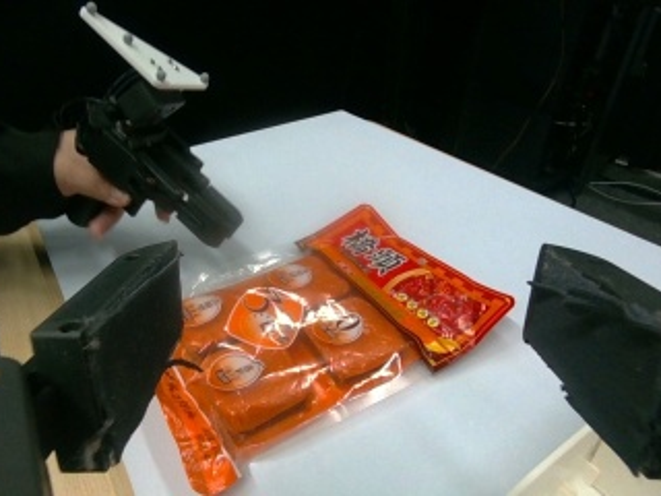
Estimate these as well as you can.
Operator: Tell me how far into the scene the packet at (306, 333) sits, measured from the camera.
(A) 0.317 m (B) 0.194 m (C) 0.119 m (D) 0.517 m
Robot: (A) 0.317 m
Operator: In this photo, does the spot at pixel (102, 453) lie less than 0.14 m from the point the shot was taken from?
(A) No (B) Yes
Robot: (B) Yes
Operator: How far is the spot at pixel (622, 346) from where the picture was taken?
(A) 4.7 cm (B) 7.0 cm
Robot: (B) 7.0 cm
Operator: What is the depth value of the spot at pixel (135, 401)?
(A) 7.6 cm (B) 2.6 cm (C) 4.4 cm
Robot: (A) 7.6 cm
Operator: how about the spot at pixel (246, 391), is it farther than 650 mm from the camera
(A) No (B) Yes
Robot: (A) No
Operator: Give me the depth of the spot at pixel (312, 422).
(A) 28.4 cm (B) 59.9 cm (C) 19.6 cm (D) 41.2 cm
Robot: (A) 28.4 cm
